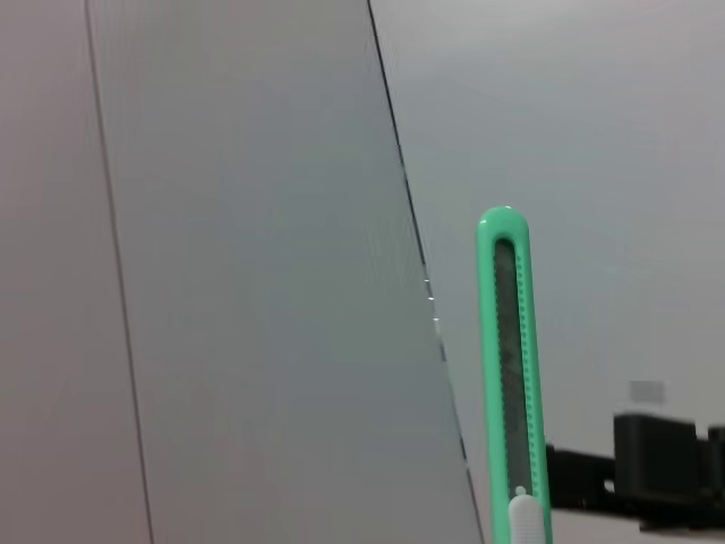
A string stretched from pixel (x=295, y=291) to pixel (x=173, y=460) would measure 20cm.
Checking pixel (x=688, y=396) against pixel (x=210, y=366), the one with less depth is pixel (x=210, y=366).
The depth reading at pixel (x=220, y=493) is 48cm.
